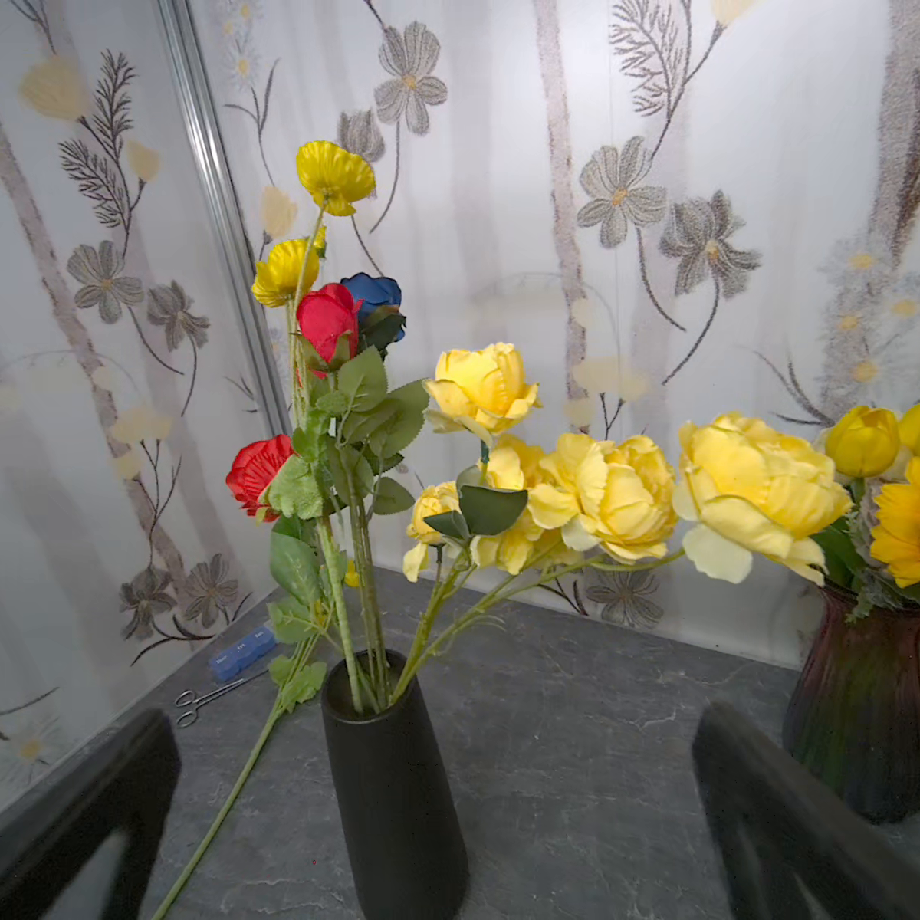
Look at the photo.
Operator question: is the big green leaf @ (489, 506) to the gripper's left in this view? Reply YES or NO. NO
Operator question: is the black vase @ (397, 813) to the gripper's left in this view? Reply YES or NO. YES
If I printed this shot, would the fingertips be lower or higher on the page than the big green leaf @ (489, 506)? lower
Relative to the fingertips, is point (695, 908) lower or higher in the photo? lower
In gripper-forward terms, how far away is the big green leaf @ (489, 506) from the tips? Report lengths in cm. 14.5 cm
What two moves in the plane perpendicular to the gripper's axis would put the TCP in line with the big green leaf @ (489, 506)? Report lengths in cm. right: 2.8 cm; down: 4.5 cm
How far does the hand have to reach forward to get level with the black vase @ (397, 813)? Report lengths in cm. 16.3 cm
